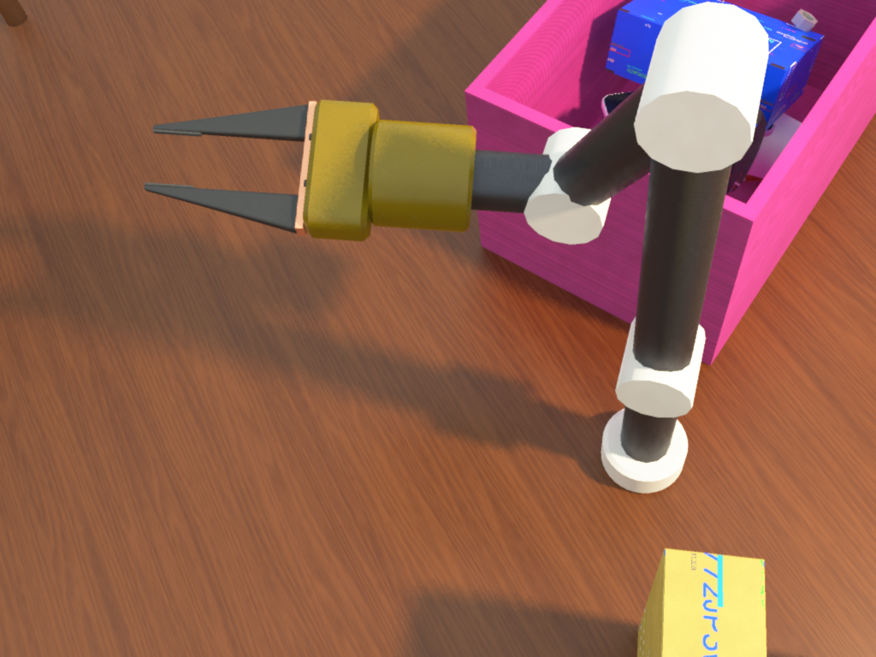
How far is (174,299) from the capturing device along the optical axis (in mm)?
979

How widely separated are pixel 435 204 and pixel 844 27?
57.3 centimetres

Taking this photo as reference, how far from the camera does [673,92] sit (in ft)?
1.402

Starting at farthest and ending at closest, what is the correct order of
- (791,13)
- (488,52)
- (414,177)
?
1. (488,52)
2. (791,13)
3. (414,177)

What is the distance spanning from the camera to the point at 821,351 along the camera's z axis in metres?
0.872

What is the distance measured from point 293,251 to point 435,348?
198mm

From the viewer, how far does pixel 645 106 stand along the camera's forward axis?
44.0 cm

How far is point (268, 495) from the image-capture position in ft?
2.805

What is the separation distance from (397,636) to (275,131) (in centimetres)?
41.8

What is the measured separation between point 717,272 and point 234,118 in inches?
15.59

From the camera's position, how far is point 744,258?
2.425 feet

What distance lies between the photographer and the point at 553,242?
0.882 metres

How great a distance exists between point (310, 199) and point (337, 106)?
7.0 cm

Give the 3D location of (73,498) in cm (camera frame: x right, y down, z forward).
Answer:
(-33.9, 15.8, 87.4)

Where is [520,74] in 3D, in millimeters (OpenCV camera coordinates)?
(73, -224, 833)

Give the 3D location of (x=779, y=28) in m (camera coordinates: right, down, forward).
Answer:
(0.316, -0.277, 0.870)

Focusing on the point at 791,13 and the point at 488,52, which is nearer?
the point at 791,13

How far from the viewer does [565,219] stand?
0.642 meters

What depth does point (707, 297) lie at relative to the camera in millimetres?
796

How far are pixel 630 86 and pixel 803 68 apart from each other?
23.9 centimetres

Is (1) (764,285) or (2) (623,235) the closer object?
(2) (623,235)

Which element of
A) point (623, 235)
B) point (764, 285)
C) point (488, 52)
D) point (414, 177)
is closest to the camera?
point (414, 177)
